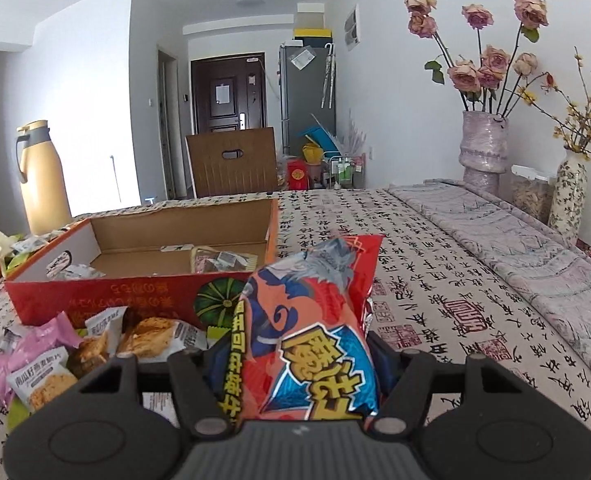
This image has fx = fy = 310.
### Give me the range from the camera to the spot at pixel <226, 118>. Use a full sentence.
Relative to the camera, the spot at pixel <226, 118> sits at a depth of 4.50 m.

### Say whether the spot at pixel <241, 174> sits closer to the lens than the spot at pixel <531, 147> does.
No

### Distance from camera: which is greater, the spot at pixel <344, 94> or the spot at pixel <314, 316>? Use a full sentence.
In this photo, of the spot at pixel <344, 94> and the spot at pixel <314, 316>, the more distant one is the spot at pixel <344, 94>.

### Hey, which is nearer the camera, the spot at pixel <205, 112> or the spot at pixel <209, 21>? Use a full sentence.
Between the spot at pixel <205, 112> and the spot at pixel <209, 21>, the one that comes first in depth is the spot at pixel <209, 21>.

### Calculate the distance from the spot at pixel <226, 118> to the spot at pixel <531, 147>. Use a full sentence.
The straight-line distance between the spot at pixel <226, 118> and the spot at pixel <531, 147> is 4.59 m.

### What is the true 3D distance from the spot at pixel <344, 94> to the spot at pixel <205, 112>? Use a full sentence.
A straight line from the spot at pixel <344, 94> to the spot at pixel <205, 112> would be 2.76 m long.

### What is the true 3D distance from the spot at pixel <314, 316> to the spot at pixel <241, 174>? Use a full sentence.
The distance from the spot at pixel <314, 316> to the spot at pixel <241, 174> is 1.25 m.

